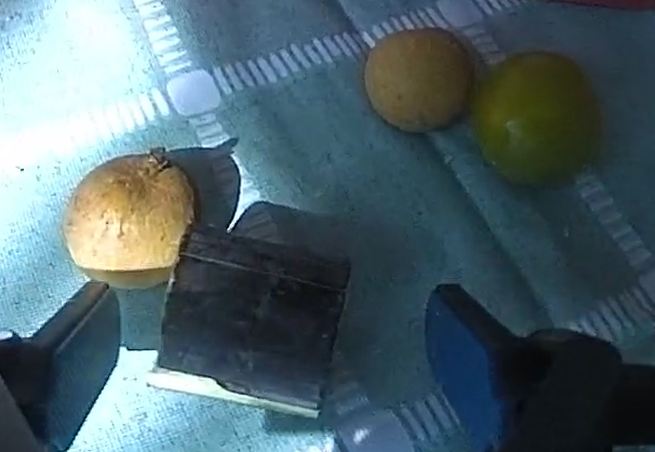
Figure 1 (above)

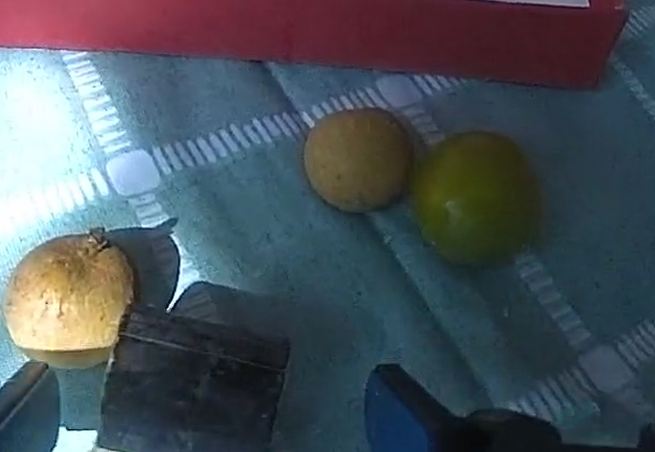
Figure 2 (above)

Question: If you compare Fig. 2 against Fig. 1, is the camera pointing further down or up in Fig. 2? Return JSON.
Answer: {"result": "up"}

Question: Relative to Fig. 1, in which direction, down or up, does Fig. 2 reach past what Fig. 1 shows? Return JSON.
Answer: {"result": "up"}

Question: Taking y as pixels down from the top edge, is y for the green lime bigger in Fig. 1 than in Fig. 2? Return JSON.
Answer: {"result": "no"}

